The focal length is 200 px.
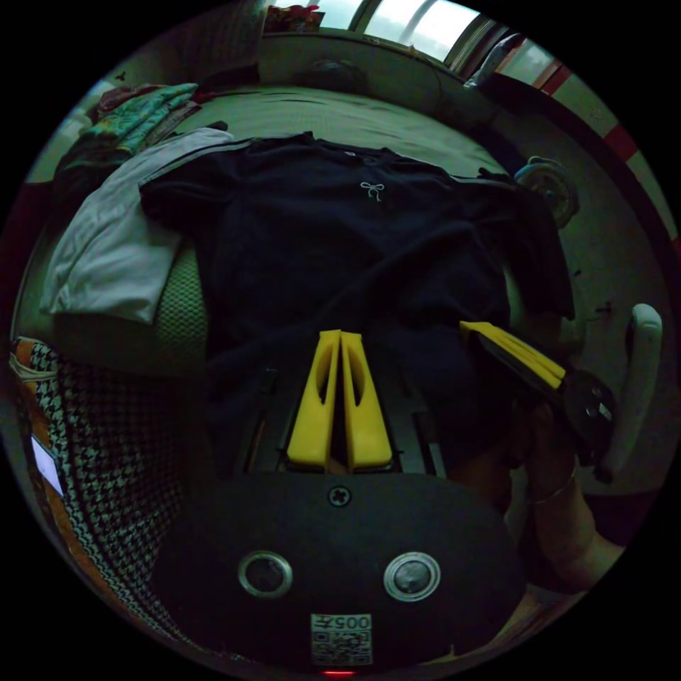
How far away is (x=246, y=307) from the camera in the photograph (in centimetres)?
18.7

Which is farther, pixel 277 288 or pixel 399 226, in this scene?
pixel 399 226

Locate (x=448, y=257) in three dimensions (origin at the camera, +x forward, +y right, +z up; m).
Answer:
(0.249, 0.153, 0.129)

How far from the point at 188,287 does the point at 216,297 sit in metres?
0.050

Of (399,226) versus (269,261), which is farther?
(399,226)

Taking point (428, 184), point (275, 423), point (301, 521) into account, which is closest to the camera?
point (301, 521)

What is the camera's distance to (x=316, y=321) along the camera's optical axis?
193mm

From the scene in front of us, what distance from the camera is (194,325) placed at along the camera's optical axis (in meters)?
0.190

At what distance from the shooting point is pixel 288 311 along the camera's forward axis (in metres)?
0.196

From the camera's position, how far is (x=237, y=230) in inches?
7.65

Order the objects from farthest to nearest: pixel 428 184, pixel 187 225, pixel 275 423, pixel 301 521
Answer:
pixel 428 184, pixel 187 225, pixel 275 423, pixel 301 521

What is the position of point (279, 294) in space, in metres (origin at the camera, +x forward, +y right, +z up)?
(0.196, -0.066, 0.054)

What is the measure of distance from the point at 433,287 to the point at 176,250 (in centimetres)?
33.3

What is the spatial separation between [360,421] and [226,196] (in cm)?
30.7

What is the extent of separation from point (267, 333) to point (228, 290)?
65mm

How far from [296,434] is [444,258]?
287 millimetres

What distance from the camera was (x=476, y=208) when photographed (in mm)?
295

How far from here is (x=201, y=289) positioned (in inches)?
7.32

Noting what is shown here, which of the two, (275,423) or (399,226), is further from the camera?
(399,226)

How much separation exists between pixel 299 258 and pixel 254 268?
0.051m

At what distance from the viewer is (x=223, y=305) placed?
0.593 ft

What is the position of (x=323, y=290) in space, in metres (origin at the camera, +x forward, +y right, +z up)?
(0.206, -0.021, 0.059)

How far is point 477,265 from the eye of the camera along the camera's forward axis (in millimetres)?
264
